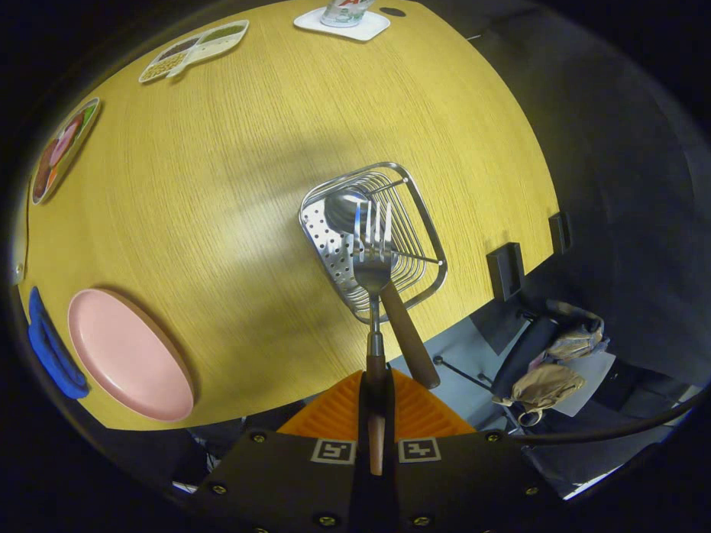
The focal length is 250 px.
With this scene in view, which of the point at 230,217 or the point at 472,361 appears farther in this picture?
the point at 472,361

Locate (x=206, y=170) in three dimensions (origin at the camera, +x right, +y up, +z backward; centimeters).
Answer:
(-15.8, 11.3, -20.2)

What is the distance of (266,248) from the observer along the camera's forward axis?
0.233m

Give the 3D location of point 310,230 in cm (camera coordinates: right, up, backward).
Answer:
(-4.3, 3.9, -22.7)

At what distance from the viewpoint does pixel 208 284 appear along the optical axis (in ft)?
0.727

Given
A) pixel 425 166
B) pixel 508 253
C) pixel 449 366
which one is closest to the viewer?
pixel 425 166

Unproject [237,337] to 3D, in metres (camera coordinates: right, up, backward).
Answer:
(-0.130, -0.086, -0.235)

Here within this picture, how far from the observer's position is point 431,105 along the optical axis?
0.828 ft

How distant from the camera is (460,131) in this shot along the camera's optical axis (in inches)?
10.62

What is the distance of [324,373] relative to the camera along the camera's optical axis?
0.866ft

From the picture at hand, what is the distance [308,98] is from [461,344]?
140.7 cm

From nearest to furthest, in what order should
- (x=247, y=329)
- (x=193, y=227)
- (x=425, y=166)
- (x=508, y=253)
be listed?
(x=193, y=227), (x=247, y=329), (x=425, y=166), (x=508, y=253)

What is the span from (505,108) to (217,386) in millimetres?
670

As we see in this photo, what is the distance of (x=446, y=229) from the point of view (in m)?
0.283

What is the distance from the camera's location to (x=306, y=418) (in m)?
0.088

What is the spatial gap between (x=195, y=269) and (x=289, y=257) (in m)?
0.104

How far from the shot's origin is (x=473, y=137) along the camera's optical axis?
0.277 meters

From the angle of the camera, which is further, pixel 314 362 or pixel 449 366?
pixel 449 366

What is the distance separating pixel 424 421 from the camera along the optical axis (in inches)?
3.19

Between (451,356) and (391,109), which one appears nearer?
(391,109)

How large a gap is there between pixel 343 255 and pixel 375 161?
12.5cm

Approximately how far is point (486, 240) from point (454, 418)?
288 millimetres

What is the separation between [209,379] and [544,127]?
72.5 cm
